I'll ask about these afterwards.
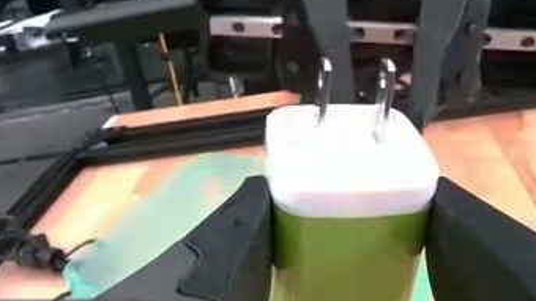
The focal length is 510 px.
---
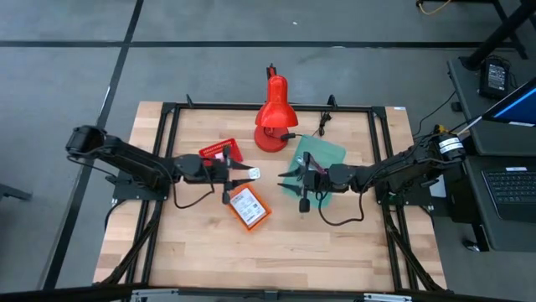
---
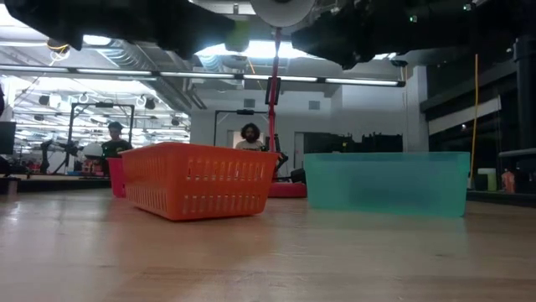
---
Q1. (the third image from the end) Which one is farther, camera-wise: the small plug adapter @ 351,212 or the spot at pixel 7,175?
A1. The spot at pixel 7,175

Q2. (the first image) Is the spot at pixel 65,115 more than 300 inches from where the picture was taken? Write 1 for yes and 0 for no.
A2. 0

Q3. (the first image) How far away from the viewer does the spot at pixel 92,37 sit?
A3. 39.3 inches

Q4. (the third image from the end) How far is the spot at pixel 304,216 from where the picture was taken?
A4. 3.6 inches

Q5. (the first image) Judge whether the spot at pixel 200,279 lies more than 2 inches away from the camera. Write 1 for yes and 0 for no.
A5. 1

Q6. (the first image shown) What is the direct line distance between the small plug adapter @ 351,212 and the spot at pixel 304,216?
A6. 0.3 inches

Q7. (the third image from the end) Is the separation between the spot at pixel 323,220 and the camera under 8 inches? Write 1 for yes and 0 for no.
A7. 1

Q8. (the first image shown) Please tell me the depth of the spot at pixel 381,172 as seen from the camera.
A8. 3.6 inches

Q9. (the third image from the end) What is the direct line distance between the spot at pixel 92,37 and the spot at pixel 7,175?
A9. 81.2 inches

